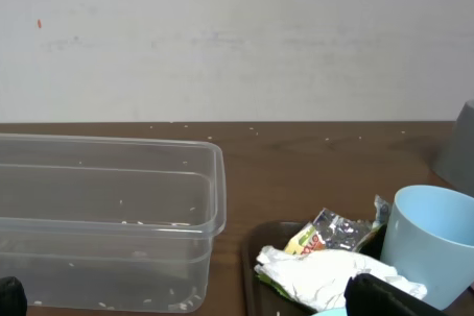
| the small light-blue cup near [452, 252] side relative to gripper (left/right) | right |
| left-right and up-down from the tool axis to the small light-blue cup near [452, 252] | 18 cm to the right / 8 cm down |
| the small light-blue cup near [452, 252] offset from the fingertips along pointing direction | 11 cm |
